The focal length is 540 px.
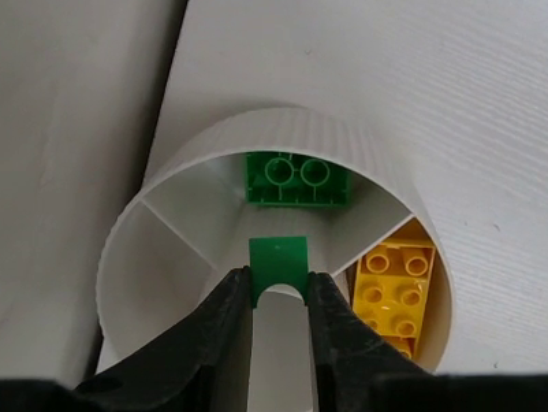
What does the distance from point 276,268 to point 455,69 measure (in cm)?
17.3

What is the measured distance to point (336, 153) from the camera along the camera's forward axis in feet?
0.635

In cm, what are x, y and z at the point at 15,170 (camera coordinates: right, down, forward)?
(-8.2, -1.1, 17.4)

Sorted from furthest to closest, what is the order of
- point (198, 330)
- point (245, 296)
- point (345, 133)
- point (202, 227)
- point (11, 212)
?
point (345, 133)
point (202, 227)
point (11, 212)
point (245, 296)
point (198, 330)

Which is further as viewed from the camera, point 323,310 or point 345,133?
point 345,133

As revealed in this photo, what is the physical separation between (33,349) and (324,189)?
15.3 centimetres

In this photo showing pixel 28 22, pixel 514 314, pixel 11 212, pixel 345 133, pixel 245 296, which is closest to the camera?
pixel 245 296

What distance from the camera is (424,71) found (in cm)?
26.6

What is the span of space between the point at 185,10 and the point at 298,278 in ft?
0.597

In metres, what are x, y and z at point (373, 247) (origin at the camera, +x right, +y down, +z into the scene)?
(0.039, 0.016, 0.205)

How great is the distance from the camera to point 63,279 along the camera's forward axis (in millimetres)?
260

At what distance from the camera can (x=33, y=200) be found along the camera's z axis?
19.6 cm

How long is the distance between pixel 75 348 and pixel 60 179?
0.502 ft

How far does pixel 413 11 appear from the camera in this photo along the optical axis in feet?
0.839

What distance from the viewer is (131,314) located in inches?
9.71

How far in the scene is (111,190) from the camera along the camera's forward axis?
29.1 cm

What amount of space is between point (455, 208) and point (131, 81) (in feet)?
0.601

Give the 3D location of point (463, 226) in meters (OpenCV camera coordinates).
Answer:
(0.107, 0.012, 0.296)

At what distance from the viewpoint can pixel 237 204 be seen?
0.838 ft

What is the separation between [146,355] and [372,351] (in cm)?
3.7

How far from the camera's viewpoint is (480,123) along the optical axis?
27.3 centimetres

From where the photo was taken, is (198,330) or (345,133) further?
(345,133)

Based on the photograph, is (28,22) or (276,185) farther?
(276,185)
